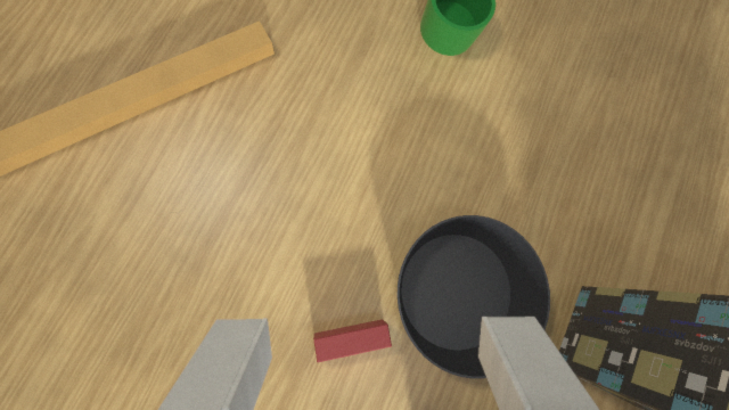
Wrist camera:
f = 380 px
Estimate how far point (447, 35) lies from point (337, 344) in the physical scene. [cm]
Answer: Around 26.0 centimeters
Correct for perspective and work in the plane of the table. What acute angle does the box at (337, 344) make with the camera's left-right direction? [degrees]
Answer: Around 10 deg
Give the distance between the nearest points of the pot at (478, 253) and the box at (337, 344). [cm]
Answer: Around 1.1 centimeters
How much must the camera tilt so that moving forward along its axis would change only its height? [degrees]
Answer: Around 12 deg
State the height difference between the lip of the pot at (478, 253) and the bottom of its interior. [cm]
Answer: Around 3.6 centimeters
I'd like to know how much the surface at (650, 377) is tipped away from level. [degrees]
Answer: Around 90 deg
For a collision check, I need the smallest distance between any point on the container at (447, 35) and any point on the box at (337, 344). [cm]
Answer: Around 23.6 centimeters
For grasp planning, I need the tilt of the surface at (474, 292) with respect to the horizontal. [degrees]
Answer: Around 0 deg
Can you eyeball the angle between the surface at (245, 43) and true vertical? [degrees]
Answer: Around 90 deg
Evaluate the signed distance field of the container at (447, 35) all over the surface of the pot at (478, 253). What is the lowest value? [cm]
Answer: Around 15.1 centimeters
